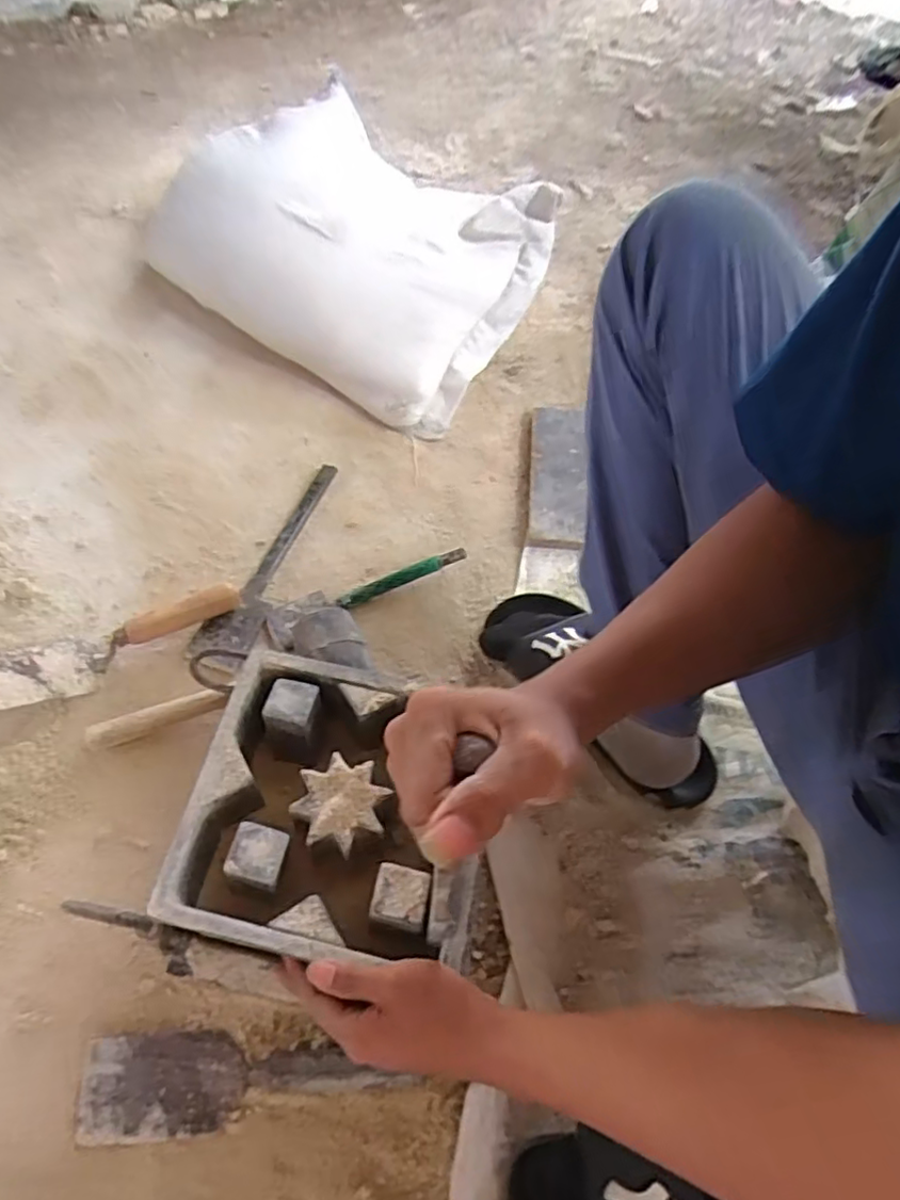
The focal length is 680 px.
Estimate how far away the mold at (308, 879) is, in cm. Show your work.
Opposite edges: (175, 829), (476, 896)
True size ~ 25.6 cm
Size in pixels = sqrt((476 - 175)**2 + (896 - 829)**2) = 308 px
Depth = focal length * true size / size in pixels = 680 * 25.6 / 308 = 56.5 cm
